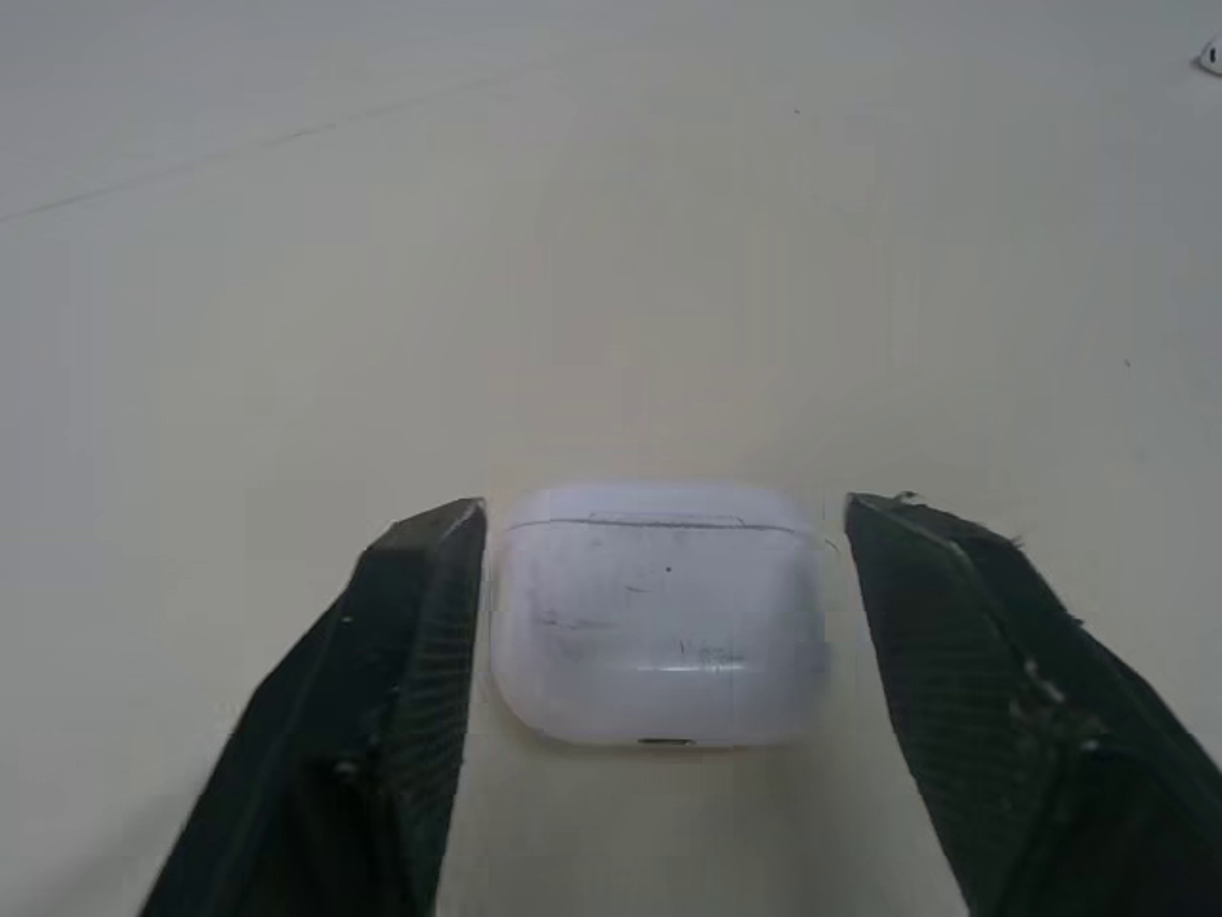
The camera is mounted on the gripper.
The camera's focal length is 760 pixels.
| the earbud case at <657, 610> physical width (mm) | 47 |
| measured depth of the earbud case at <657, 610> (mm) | 102 |
